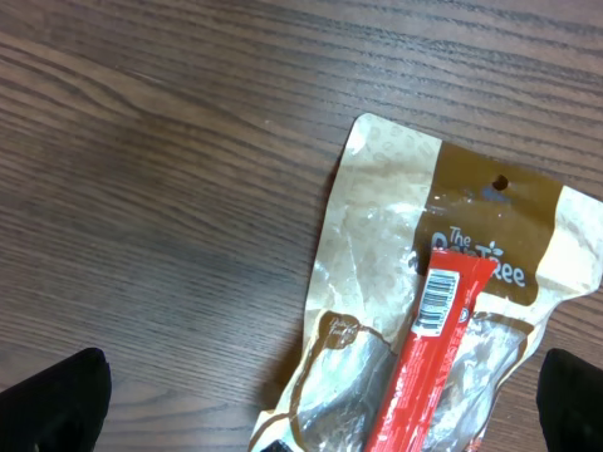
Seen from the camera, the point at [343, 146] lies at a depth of 7.8in.
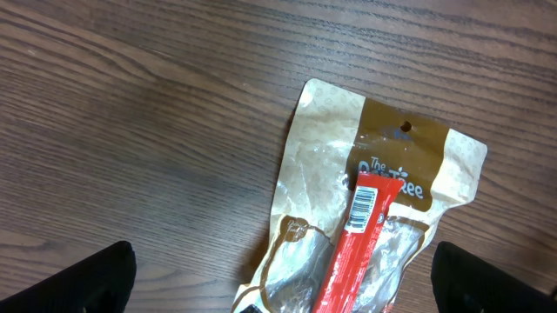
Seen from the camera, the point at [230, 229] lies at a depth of 9.0in.
